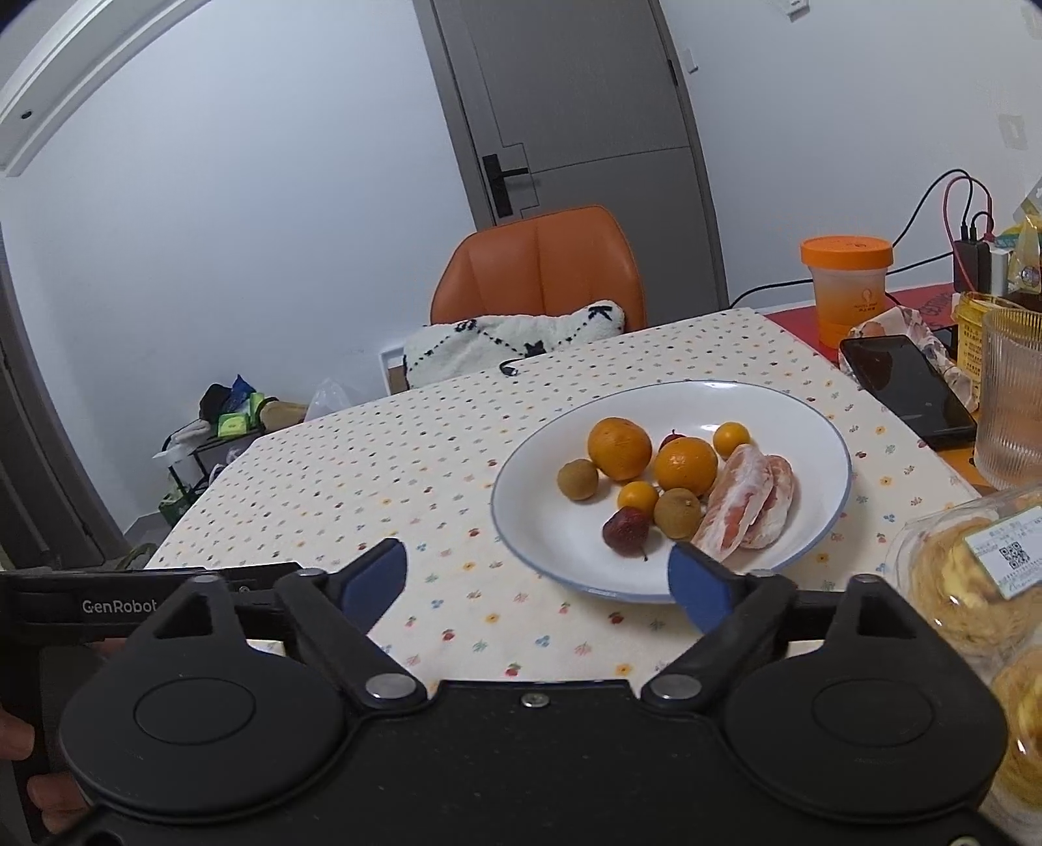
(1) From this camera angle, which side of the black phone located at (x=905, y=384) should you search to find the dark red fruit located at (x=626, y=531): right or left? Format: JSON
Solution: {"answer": "left"}
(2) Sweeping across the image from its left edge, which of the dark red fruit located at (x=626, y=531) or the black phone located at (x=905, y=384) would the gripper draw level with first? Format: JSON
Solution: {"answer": "the dark red fruit"}
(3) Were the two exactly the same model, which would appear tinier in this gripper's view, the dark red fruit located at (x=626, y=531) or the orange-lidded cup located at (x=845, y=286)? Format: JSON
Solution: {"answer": "the orange-lidded cup"}
